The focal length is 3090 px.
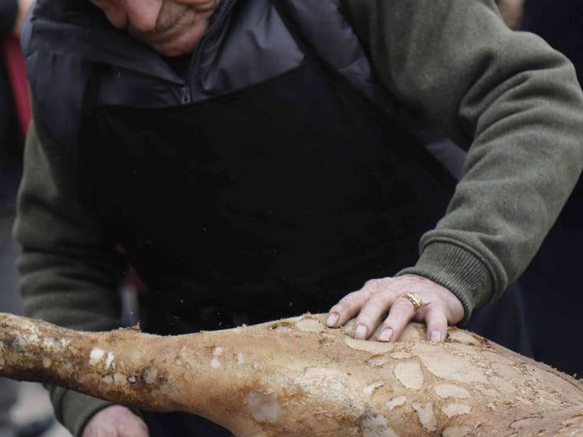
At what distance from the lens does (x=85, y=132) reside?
16.7 ft

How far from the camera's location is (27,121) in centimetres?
808

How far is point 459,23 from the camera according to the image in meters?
4.80

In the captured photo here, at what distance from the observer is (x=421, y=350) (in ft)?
13.9

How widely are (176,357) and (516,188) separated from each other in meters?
0.56

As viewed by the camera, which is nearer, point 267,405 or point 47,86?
point 267,405

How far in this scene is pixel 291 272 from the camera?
511 centimetres

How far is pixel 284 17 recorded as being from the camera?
193 inches

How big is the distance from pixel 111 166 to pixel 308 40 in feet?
1.40

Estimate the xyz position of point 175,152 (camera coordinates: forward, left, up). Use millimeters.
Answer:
(4937, 186, 106)

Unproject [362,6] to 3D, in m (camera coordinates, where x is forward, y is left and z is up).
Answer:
(4.89, -0.11, 0.34)

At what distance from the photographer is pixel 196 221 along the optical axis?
5.08 metres

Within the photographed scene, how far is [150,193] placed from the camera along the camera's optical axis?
5059mm

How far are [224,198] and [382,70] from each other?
33cm

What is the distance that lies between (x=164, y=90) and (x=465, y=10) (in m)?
0.50

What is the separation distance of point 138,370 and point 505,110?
0.70 meters

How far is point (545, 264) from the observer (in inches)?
351

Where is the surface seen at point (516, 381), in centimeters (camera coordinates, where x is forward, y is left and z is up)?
(430, -31, -23)

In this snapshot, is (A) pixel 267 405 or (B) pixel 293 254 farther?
(B) pixel 293 254

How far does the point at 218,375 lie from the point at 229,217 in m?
0.72

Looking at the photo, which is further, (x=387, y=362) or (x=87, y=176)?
(x=87, y=176)
